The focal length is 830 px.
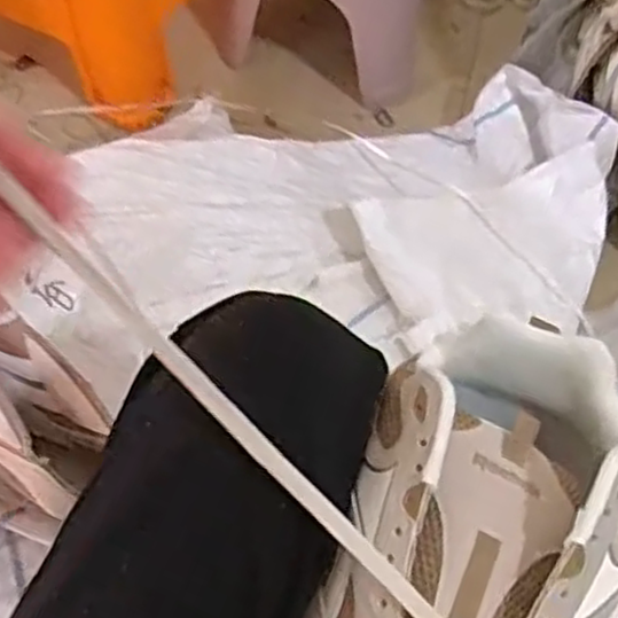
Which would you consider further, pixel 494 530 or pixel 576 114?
pixel 576 114

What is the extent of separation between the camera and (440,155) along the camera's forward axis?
3.028 feet

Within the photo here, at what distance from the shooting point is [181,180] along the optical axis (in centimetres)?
79.2

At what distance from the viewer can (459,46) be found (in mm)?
1006

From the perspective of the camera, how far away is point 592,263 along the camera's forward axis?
816 millimetres

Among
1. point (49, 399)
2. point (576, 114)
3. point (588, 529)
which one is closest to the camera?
point (588, 529)

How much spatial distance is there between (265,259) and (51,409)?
0.262 meters

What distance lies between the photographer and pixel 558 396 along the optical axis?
41.2 centimetres

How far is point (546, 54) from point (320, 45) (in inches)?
9.84

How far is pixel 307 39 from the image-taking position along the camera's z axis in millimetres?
949

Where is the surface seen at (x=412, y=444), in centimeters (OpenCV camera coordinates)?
(4.5, 5.9, 35.6)

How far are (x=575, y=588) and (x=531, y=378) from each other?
4.54 inches

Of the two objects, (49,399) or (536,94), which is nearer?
(49,399)

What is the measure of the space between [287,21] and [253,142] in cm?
17.3

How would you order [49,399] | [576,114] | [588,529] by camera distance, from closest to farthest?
1. [588,529]
2. [49,399]
3. [576,114]

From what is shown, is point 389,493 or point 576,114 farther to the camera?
point 576,114

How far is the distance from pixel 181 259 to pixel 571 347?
437mm

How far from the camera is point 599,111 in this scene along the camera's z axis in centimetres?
83.3

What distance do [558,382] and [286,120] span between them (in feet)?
2.175

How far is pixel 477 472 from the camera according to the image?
360 mm

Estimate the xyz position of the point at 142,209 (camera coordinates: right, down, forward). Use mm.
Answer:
(-151, -89, 764)

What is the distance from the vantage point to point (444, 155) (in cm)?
92.3

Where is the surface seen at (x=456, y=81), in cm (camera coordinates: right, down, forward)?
(17.3, -26.2, 99.1)
